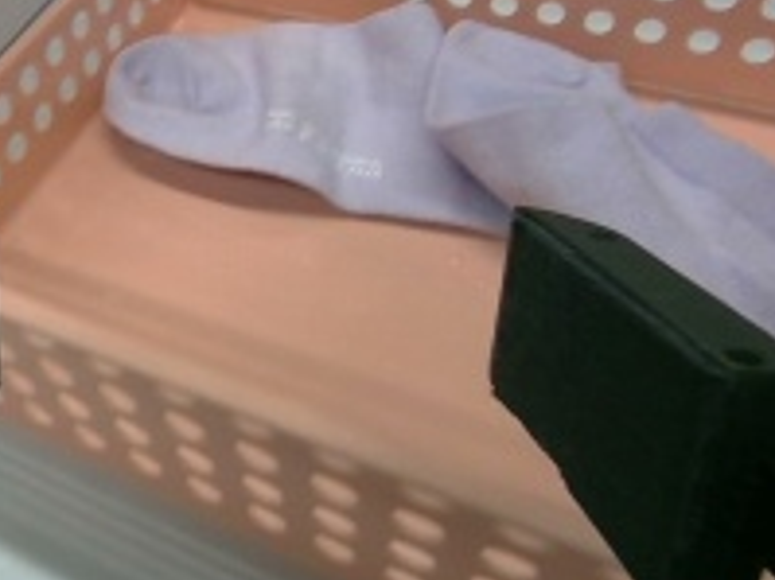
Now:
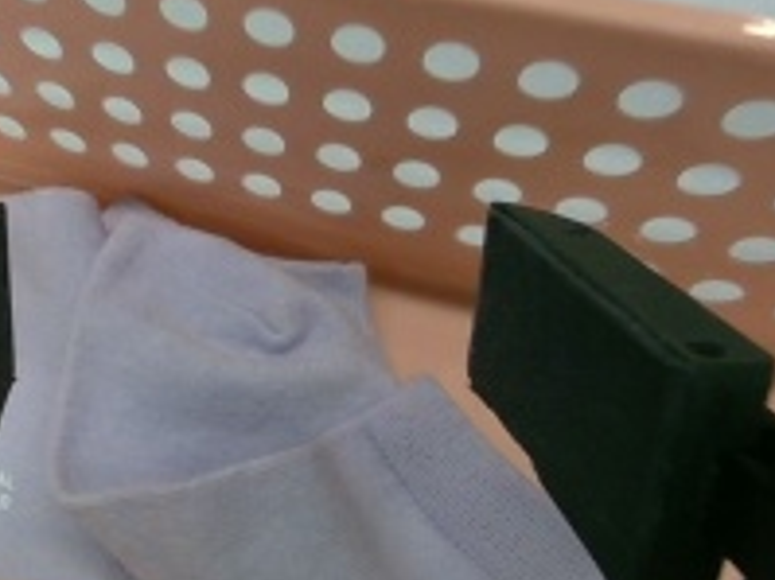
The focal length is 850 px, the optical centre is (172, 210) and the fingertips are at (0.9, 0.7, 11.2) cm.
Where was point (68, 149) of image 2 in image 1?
out of view
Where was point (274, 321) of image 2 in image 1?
[564, 72]
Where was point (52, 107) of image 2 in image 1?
out of view
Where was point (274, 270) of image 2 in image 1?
[562, 51]
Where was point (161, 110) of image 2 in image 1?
out of view
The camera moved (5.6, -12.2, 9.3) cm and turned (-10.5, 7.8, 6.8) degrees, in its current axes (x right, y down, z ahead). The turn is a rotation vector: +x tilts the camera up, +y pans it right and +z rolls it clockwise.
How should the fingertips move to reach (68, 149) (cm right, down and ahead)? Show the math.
In image 1: out of view, so can't triangulate
Estimated depth ≈ 19.3 cm
Right of the camera = (x - centre x) · depth / focal length = (68 - 172) · 19.3 / 850 = -2.4 cm
Down from the camera = (y - centre y) · depth / focal length = (149 - 210) · 19.3 / 850 = -1.4 cm
From the fingertips = (right, down, depth) - fingertips = (-2.4, -1.4, 19.3) - (0.9, 0.7, 11.2) = (-3.3, -2.1, 8.1) cm
Between the fingers? no
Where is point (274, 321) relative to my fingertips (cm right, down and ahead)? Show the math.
In image 1: (564, 72)
Lens distortion: small
With the camera's turn undone = (564, 72) rotated by (10.5, -7.8, -6.8) degrees = (419, -123)
Parallax in y = -123 - 321 = -444 px
Pixels from centre = -123 - 210 = -333 px
Depth = (focal length · move down - pixels from centre · move ahead) / parallax = (850 · (-12.2) - (-333) · 9.3) / (-444) = (-10370 - (-3096.9)) / (-444) = -7273.1 / (-444) = 16.4 cm
Right of the camera = (x - centre x) · depth / focal length = (274 - 172) · 16.4 / 850 = 2.0 cm
Down from the camera = (y - centre y) · depth / focal length = (321 - 210) · 16.4 / 850 = 2.1 cm
From the fingertips = (right, down, depth) - fingertips = (2.0, 2.1, 16.4) - (0.9, 0.7, 11.2) = (1.1, 1.4, 5.2) cm
Between the fingers? no
